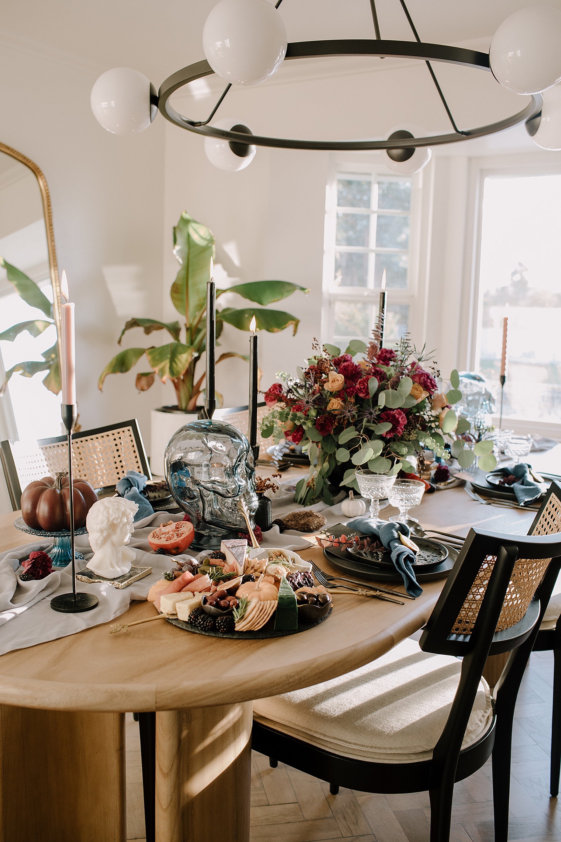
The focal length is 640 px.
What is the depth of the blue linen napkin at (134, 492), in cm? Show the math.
Opposite edges: (127, 471), (148, 515)
Real size ≈ 12.3 cm
Size in the image = √((148 − 127)² + (515 − 471)²) = 49 px
Depth = focal length × real size ÷ size in the image = 640 × 12.3 ÷ 49 = 160.7 cm
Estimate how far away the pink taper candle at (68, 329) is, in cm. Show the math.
Opposite edges: (65, 270), (67, 404)
Real size ≈ 19.7 cm
Size in the image = √((67 − 65)² + (404 − 270)²) = 134 px
Depth = focal length × real size ÷ size in the image = 640 × 19.7 ÷ 134 = 94.1 cm
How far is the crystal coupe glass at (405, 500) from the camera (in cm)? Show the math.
Opposite edges: (406, 479), (406, 524)
Real size ≈ 10.5 cm
Size in the image = 524 − 479 = 45 px
Depth = focal length × real size ÷ size in the image = 640 × 10.5 ÷ 45 = 149.3 cm
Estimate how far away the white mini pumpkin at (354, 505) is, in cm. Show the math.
Opposite edges: (360, 498), (348, 517)
Real size ≈ 5.8 cm
Size in the image = √((360 − 348)² + (517 − 498)²) = 22 px
Depth = focal length × real size ÷ size in the image = 640 × 5.8 ÷ 22 = 168.7 cm
